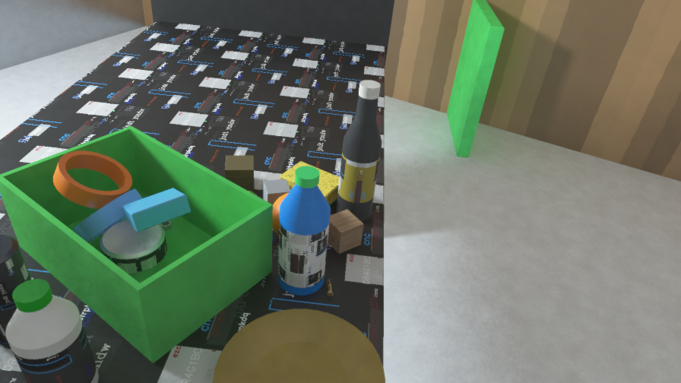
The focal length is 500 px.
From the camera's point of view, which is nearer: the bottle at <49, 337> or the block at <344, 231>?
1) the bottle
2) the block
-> 1)
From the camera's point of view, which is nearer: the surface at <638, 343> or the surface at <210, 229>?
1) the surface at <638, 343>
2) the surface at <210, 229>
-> 2)
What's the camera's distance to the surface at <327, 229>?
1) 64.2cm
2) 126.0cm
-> 1)
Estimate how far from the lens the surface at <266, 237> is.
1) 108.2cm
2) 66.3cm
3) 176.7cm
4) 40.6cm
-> 2)
